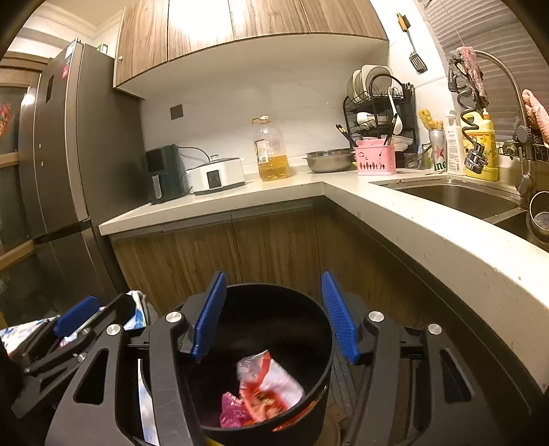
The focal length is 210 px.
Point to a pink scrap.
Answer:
[233,408]

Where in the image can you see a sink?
(456, 199)

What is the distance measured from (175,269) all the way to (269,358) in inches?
25.03

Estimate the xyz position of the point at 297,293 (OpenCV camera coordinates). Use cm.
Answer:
(3.2, 9.0, 26.5)

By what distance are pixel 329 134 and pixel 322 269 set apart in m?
0.836

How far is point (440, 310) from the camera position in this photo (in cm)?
19.0

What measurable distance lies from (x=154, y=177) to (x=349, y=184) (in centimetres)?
92.5

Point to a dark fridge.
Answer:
[62,165]

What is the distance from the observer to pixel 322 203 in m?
0.732

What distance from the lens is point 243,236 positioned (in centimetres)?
76.8

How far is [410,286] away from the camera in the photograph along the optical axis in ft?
0.883

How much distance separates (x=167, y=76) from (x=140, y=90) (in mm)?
216

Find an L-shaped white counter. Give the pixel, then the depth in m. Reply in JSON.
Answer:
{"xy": [412, 226], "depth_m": 0.215}

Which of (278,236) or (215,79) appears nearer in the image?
(278,236)

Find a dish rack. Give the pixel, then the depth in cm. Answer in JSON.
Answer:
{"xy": [381, 103], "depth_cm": 78.4}

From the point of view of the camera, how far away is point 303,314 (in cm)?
26.3

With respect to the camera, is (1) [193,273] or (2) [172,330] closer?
(2) [172,330]

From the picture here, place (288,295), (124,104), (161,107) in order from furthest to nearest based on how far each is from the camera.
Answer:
(161,107)
(124,104)
(288,295)

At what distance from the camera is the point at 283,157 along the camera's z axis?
103.0 cm

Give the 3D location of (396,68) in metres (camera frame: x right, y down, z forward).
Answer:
(0.658, -0.832, 0.751)

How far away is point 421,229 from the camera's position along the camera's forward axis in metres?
0.195

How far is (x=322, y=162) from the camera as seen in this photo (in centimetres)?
101.4
